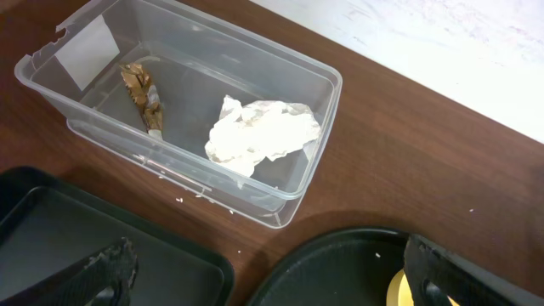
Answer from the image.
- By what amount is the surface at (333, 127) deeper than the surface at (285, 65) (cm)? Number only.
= 7.1
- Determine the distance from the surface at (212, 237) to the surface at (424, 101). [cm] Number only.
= 43.8
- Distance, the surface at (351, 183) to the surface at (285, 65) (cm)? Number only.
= 19.2
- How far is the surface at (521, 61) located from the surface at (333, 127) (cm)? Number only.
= 30.4
